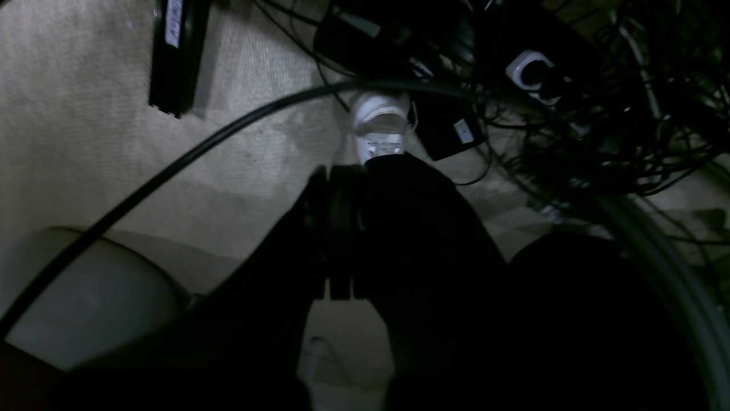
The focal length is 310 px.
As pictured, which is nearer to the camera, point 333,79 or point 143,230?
point 333,79

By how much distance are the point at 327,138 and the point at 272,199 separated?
168mm

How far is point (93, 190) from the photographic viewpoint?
60.7 cm

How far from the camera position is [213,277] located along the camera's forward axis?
73.2 cm

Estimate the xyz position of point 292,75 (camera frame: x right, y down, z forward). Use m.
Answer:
(-0.107, -0.193, 0.462)

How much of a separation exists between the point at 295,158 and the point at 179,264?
0.414 meters

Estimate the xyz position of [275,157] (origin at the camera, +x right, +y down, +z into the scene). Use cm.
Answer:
(-15.4, -8.2, 53.6)

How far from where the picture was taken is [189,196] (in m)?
0.594

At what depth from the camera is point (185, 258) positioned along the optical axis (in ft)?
2.293

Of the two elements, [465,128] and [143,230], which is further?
[143,230]

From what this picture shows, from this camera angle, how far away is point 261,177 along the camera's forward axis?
1.836 feet

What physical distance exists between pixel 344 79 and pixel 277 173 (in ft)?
0.664

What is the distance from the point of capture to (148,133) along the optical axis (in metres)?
0.528

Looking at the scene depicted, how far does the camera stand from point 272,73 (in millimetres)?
463

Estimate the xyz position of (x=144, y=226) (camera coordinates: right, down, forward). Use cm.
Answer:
(-45.8, 4.3, 64.8)

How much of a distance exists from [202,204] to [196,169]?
0.080 meters

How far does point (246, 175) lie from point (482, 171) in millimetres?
409

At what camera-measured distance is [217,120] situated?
50.7 cm

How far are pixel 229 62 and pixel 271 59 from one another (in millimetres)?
64

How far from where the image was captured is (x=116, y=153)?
0.552 meters
